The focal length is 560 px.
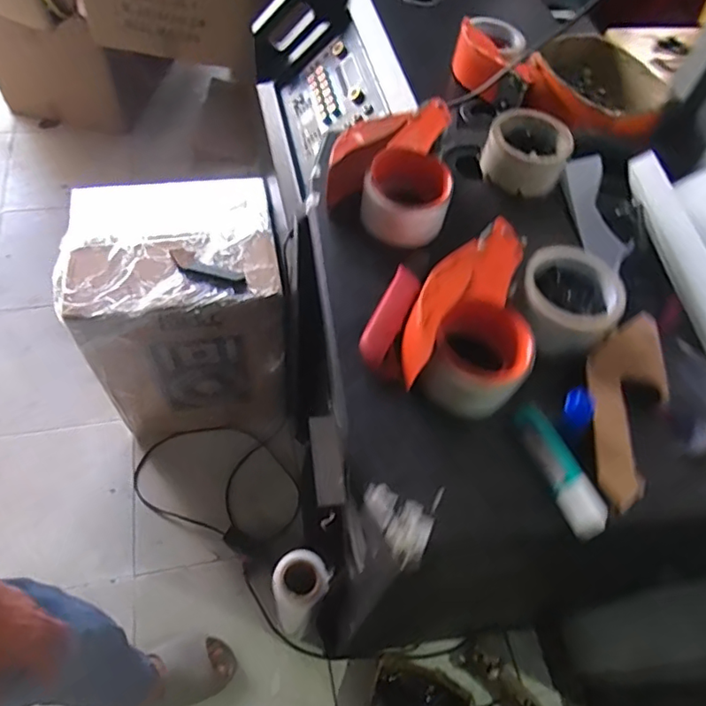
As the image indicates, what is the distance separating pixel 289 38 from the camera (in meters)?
1.106

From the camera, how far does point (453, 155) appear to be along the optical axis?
2.191ft

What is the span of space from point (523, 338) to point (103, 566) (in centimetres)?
121.7

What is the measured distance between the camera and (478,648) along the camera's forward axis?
1.302 metres

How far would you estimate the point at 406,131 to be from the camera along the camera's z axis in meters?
0.583

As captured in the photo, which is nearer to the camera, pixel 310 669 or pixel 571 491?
pixel 571 491

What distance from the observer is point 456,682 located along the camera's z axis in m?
1.173

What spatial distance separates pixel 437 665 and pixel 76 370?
1.166 meters

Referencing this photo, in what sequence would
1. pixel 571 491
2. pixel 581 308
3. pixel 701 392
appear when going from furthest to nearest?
pixel 701 392 > pixel 581 308 > pixel 571 491

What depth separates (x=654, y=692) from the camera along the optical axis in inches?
41.14

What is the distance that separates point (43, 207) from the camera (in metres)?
1.801

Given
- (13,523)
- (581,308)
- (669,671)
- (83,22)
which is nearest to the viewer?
(581,308)

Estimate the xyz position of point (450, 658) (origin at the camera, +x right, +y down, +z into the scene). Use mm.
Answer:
(221, 692, 1263)

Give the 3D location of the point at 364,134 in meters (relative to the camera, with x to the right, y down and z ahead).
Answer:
(0.011, -0.226, 0.577)

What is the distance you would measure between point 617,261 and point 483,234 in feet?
0.895

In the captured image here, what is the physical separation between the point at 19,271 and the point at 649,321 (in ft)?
5.874

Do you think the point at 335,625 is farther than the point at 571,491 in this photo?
Yes

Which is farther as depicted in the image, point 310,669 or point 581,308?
point 310,669

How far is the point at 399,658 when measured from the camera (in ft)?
3.956

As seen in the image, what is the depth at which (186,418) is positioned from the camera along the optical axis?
1.393 metres

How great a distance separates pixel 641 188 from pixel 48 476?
141.1 centimetres

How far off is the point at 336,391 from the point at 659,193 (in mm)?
475

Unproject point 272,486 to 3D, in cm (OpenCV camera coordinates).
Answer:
(-20.2, 33.6, 140.6)
